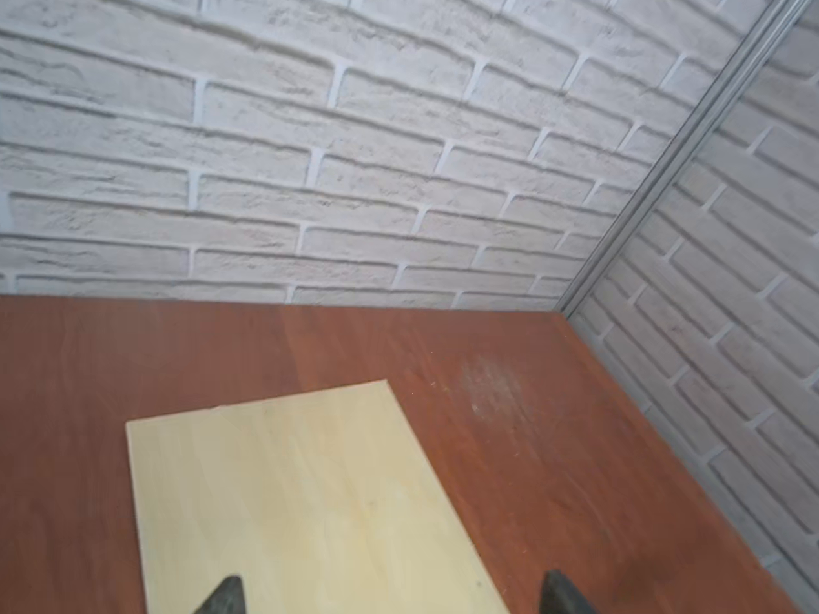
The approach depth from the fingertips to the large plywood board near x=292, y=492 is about 27 cm.
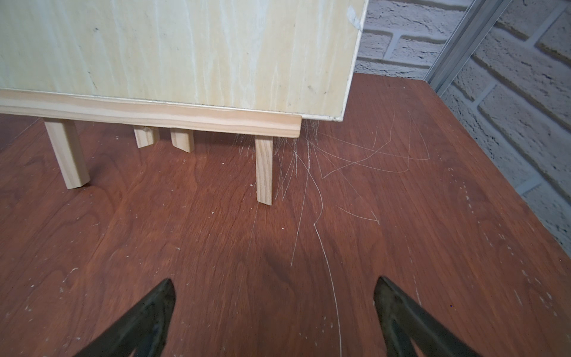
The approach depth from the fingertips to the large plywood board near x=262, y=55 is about 8 cm.
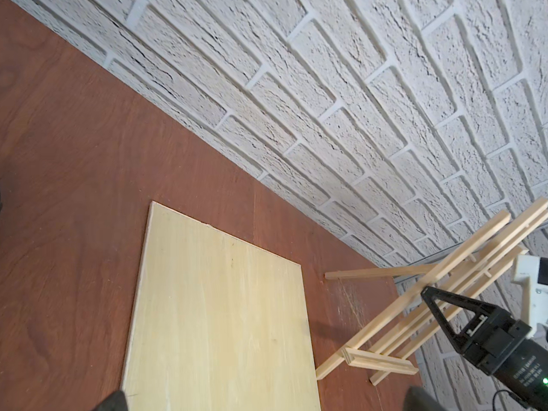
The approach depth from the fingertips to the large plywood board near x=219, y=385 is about 17 cm.
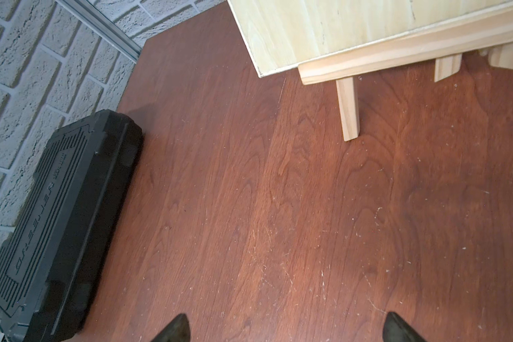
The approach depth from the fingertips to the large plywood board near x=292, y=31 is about 13 cm.
